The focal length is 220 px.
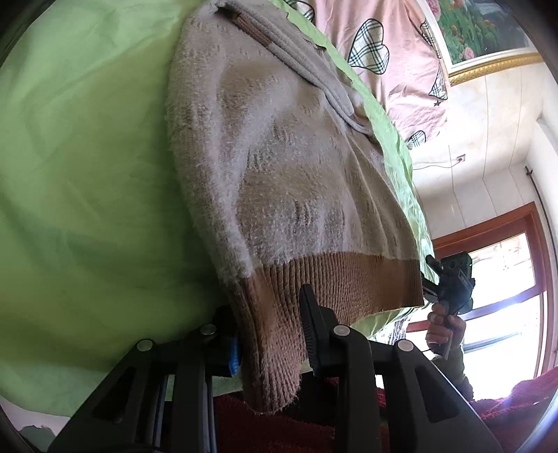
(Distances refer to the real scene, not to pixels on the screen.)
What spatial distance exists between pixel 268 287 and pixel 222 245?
0.128 feet

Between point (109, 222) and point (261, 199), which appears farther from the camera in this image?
point (261, 199)

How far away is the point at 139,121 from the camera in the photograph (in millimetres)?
82

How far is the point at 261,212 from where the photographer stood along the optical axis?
12.3 centimetres

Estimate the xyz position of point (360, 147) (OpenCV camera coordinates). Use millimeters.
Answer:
(165, -169, 373)

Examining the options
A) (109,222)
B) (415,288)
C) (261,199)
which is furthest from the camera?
(415,288)

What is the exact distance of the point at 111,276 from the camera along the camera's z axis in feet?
0.209

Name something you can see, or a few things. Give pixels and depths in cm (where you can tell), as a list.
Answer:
- small fuzzy grey sweater (279, 167): 14.9 cm
- green bedsheet (84, 167)
- brown ribbed hem (335, 279): 16.5 cm

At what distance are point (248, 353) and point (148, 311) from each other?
47 mm

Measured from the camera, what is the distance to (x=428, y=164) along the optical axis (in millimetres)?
1262

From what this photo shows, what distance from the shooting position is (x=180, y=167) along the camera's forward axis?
0.087m

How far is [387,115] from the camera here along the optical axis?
26.53 inches

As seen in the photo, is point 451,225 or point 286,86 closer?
point 286,86

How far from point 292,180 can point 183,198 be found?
85 millimetres

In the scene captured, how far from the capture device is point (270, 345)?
3.59 inches

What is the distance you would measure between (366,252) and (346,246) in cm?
4.9

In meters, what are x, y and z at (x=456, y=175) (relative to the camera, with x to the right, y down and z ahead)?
(1.574, -0.515, 1.327)

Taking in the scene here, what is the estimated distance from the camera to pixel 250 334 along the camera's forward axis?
0.280 feet
